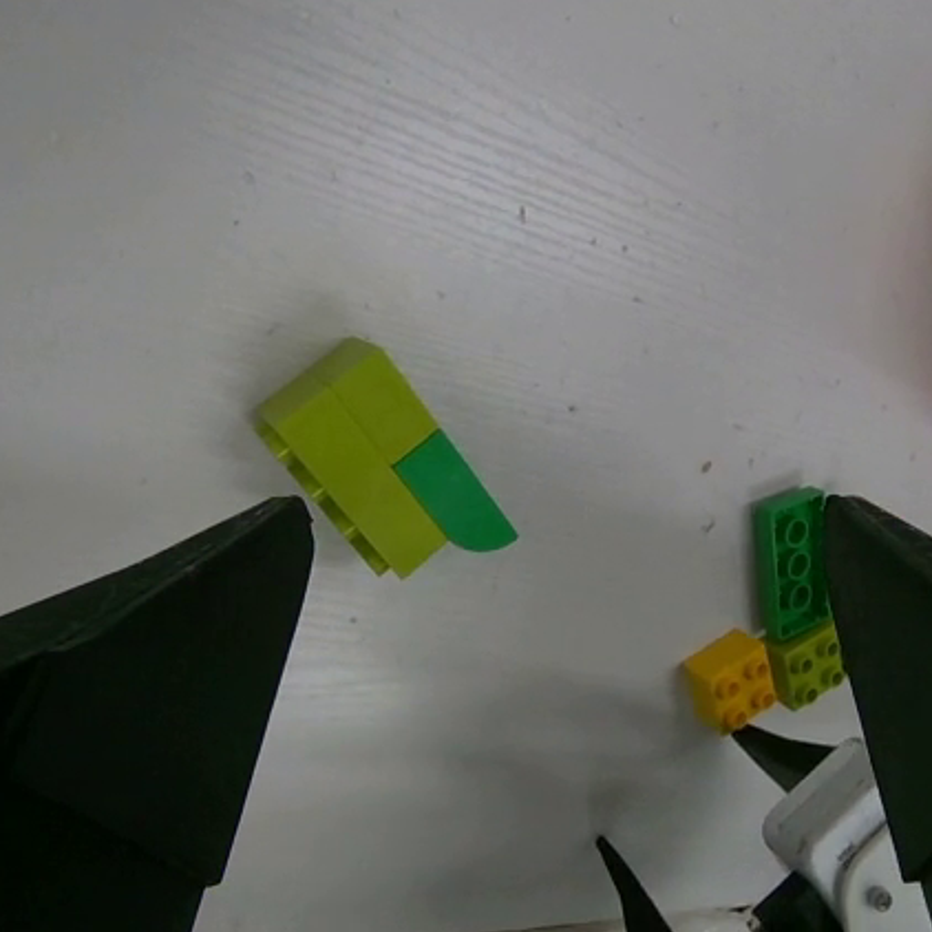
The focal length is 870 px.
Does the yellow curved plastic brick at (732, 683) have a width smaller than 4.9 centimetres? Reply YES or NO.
YES
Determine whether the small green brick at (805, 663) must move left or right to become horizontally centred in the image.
left
